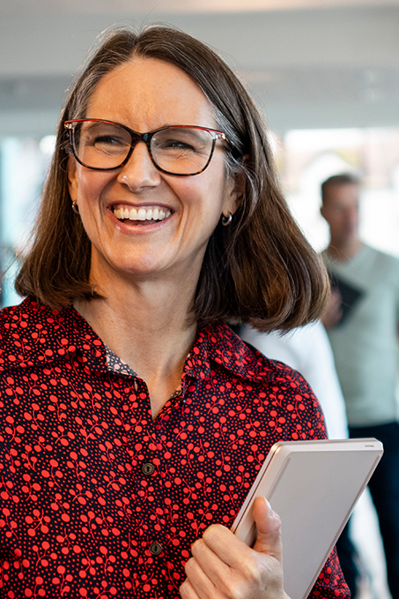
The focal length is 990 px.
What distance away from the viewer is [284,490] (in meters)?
1.05

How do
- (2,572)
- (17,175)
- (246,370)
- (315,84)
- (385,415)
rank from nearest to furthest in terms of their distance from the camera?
(2,572) → (246,370) → (385,415) → (315,84) → (17,175)

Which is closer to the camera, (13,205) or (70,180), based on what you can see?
(70,180)

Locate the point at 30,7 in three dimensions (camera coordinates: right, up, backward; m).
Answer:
(-1.05, 1.80, -6.24)

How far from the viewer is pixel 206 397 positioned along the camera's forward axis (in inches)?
49.7

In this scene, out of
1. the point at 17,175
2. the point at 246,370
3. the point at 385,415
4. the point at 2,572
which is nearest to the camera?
the point at 2,572

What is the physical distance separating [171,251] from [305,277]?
0.92 ft

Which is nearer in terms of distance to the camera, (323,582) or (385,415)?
(323,582)

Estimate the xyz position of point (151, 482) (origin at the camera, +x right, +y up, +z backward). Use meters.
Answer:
(-0.06, -0.22, -1.17)

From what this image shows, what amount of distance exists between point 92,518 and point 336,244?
328 centimetres

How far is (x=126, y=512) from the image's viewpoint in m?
1.14

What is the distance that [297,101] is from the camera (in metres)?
10.7

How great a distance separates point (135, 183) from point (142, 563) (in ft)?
1.47

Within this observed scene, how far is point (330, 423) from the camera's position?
2.44 meters

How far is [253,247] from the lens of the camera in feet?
4.72

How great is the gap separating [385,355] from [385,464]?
0.48m

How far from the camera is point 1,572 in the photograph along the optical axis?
109cm

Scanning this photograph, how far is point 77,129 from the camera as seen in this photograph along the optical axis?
1.28m

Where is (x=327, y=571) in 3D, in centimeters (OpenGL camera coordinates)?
(17, -35, -128)

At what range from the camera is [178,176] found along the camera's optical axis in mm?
1231

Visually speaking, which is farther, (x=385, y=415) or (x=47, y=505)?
(x=385, y=415)

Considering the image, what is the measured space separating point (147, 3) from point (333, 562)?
17.3 ft

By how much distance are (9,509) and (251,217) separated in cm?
56
